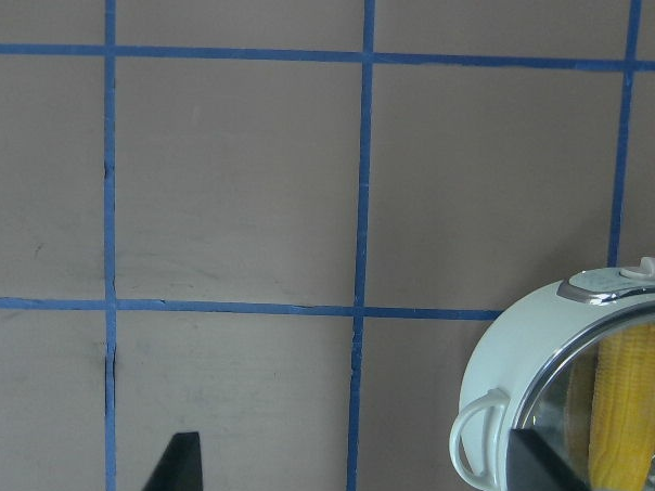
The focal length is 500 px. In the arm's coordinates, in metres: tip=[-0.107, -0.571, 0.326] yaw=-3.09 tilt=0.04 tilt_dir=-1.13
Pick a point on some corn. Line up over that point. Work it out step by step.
Corn: pixel (623, 423)
Spot straight below the gripper: (329, 297)
Gap right in the picture ≈ 0.232 m
Gap up in the picture ≈ -0.090 m
Picture right, in the arm's axes = (cos(yaw), sin(yaw)) = (cos(-3.09), sin(-3.09)) = (-0.999, -0.052)
Picture up, in the arm's axes = (-sin(yaw), cos(yaw)) = (0.052, -0.999)
Move = gap right × picture right + gap up × picture up = 0.232 × (-0.999, -0.052) + (-0.090) × (0.052, -0.999) = (-0.236, 0.078) m
Goal = tip + move = (-0.107, -0.571) + (-0.236, 0.078) = (-0.343, -0.493) m
Length of the move = √((-0.236)² + 0.078²) = 0.249 m
Lined up to begin with (within 0.02 m)? 0.249 ≥ 0.02, so no
